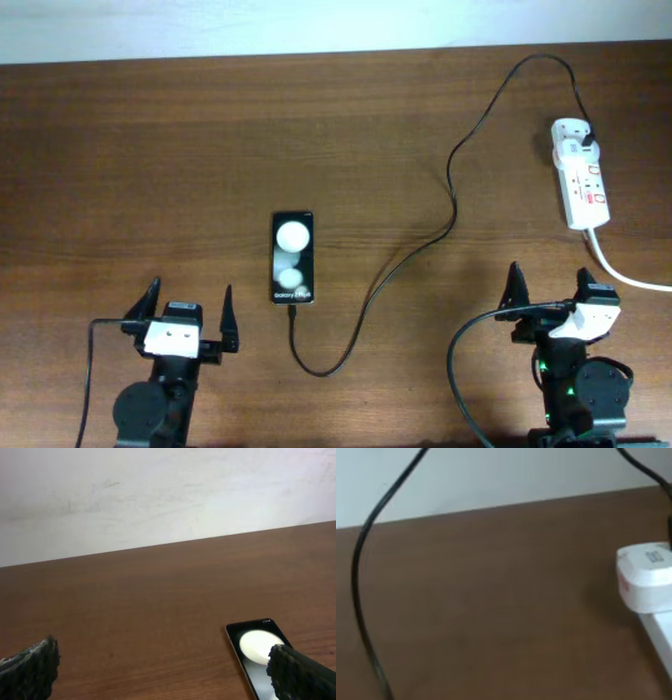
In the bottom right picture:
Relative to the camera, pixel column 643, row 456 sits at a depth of 61 centimeters.
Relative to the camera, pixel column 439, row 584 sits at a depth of 48 centimeters.
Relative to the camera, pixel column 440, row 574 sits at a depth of 50 centimeters.
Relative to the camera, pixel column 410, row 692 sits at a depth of 36 centimeters.
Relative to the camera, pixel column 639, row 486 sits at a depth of 63 centimeters.
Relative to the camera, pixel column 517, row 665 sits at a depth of 37 centimeters.
